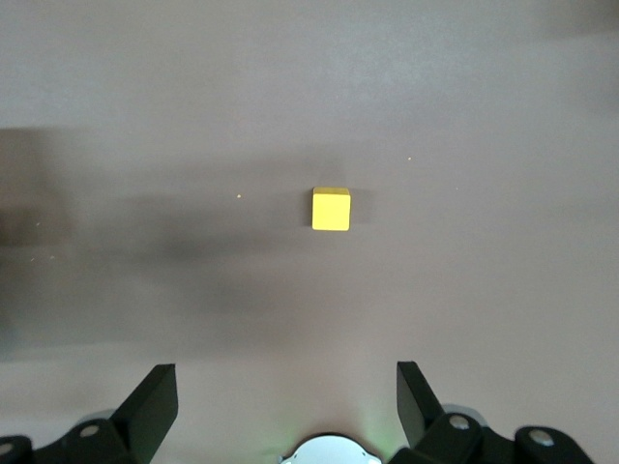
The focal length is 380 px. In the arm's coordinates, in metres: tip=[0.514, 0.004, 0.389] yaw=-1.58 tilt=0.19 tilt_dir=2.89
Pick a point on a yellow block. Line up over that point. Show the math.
Yellow block: pixel (331, 209)
Where the gripper would land: (312, 199)
Offset right in the picture ≈ 0.024 m
Offset up in the picture ≈ -0.012 m
Picture right, in the arm's axes = (cos(yaw), sin(yaw)) = (cos(-1.58), sin(-1.58)) = (-0.009, -1.000)
Picture up, in the arm's axes = (-sin(yaw), cos(yaw)) = (1.000, -0.009)
Move = offset right · picture right + offset up · picture up = 0.024 · (-0.009, -1.000) + (-0.012) · (1.000, -0.009) = (-0.012, -0.024) m
New position = tip + move = (0.514, 0.004) + (-0.012, -0.024) = (0.502, -0.020) m
Length of the move = √((-0.012)² + (-0.024)²) = 0.027 m
Lined up before moving (within 0.02 m)? 0.027 ≥ 0.02, so no
